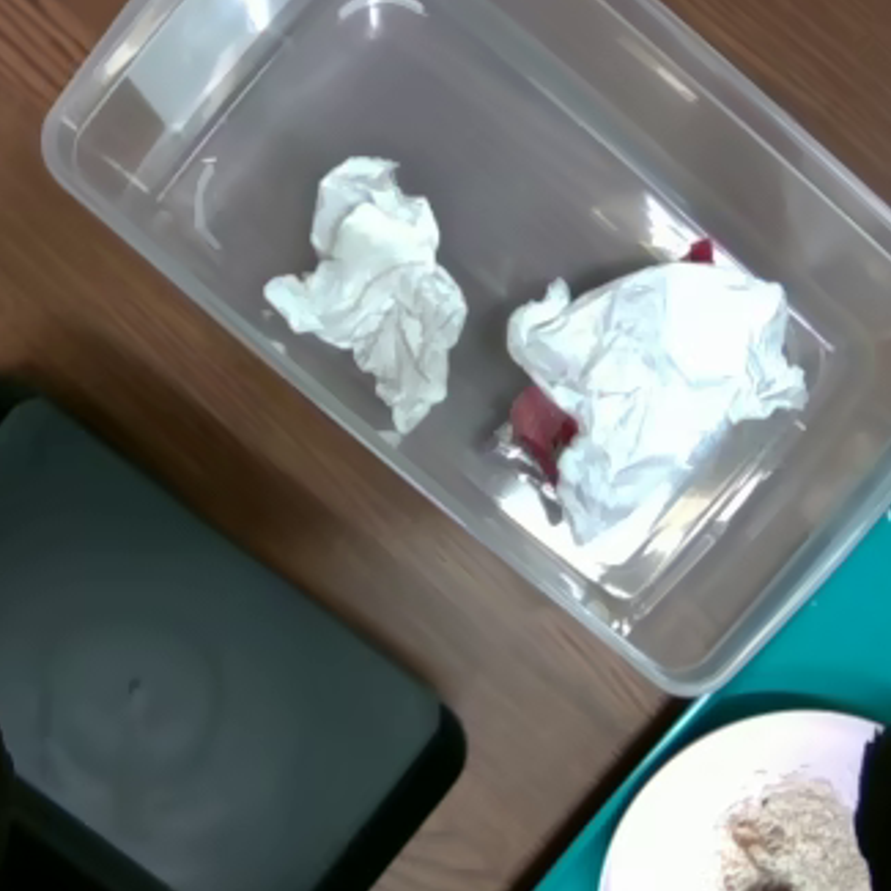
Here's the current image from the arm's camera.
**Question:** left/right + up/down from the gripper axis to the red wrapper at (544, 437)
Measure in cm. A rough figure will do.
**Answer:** 4 cm to the right and 9 cm down.

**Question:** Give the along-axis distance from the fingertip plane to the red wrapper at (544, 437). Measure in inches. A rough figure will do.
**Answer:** 11 in.

